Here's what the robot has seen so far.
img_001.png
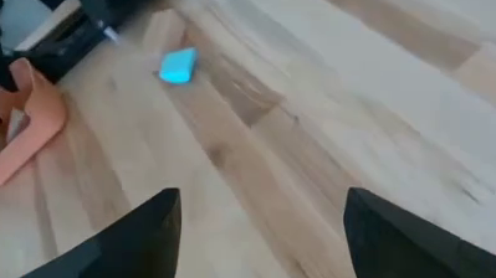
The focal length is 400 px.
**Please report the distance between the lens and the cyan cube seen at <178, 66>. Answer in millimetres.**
412 mm.

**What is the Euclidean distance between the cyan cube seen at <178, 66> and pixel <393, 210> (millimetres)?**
348 mm.

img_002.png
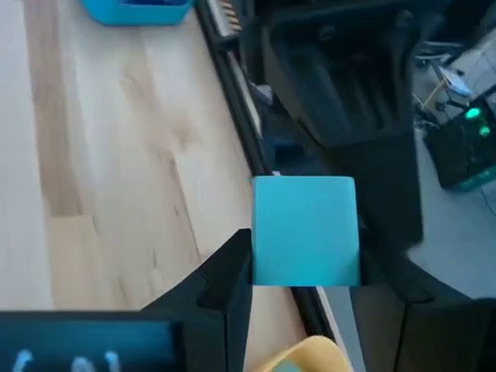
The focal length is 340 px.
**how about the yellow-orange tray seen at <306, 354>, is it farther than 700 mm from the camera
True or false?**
False.

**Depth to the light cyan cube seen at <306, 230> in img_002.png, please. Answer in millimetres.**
94 mm.

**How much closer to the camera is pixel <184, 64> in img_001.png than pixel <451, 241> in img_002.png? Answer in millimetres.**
1613 mm.

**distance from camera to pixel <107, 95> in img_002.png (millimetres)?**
385 mm.

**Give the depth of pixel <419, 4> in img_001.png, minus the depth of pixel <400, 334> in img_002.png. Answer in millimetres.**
268 mm.

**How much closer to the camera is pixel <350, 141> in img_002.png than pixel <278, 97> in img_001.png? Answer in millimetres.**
248 mm.

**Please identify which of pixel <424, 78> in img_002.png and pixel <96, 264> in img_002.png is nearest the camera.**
Pixel <96, 264> in img_002.png.

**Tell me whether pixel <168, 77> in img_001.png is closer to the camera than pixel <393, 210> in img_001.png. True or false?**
False.

